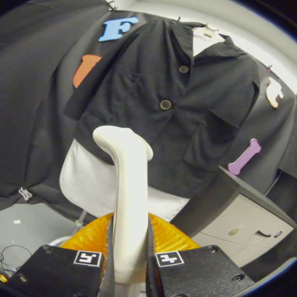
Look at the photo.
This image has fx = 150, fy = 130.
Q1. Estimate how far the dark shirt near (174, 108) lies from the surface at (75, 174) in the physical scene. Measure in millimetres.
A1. 293 mm.

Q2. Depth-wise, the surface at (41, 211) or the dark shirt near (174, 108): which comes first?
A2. The dark shirt near (174, 108).

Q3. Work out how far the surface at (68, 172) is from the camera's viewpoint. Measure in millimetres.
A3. 317 mm.

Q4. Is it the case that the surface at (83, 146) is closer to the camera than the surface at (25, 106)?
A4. Yes.

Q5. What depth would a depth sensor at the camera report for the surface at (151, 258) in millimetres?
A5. 63 mm.

